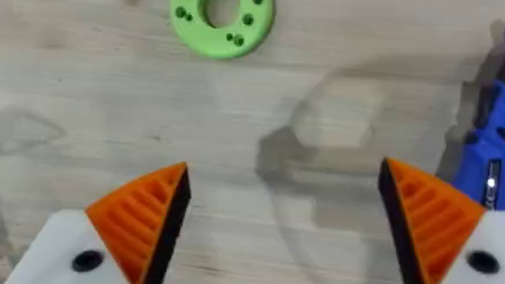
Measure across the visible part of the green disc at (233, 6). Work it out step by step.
Real span ~ 9.0 cm
Edge pixels: (170, 6), (273, 6)
Span in pixels = 273 - 170 = 103 px
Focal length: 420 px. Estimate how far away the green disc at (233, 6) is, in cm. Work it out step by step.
Distance from the camera = focal length * real span / span in pixels = 420 * 9.0 / 103 = 36.7 cm
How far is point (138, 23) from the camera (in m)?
0.393
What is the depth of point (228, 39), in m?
0.367
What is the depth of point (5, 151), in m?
0.431
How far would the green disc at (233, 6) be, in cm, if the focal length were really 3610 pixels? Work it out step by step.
Distance from the camera = focal length * real span / span in pixels = 3610 * 9.0 / 103 = 315.4 cm
